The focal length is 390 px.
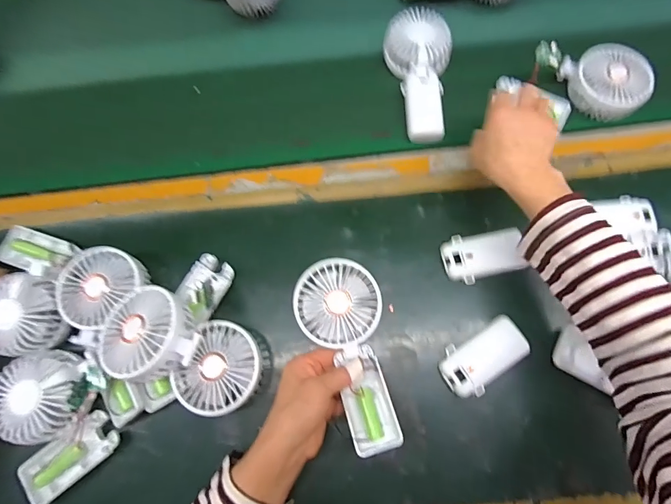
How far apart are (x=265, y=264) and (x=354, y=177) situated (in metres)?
0.153

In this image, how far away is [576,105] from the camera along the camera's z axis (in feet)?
1.662

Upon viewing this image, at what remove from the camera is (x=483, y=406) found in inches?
15.96

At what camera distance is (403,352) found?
0.420 meters

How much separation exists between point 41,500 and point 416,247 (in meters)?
0.463

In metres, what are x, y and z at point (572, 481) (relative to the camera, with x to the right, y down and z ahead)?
(0.231, 0.223, 0.382)

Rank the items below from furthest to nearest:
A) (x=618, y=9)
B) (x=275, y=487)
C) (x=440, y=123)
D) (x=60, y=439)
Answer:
(x=618, y=9), (x=440, y=123), (x=60, y=439), (x=275, y=487)

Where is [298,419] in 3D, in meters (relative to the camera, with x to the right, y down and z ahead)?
(-0.031, 0.144, 0.338)

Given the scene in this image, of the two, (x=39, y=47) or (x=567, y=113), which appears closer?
(x=567, y=113)

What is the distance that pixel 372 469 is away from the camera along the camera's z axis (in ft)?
1.283

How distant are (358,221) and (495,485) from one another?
305mm

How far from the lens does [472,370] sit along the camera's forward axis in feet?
1.316

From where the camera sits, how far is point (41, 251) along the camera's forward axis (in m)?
0.459

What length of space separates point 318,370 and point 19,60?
2.185 ft

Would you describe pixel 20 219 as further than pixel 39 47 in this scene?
No

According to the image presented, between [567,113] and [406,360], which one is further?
[567,113]

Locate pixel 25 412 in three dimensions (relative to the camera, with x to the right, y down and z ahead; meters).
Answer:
(-0.303, 0.156, 0.383)

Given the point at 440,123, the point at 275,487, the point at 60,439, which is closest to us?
the point at 275,487

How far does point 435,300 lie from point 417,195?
0.130 metres

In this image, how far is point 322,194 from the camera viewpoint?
477mm

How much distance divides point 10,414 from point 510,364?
50.6cm

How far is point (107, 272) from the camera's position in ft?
1.367

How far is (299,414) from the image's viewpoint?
0.338 meters
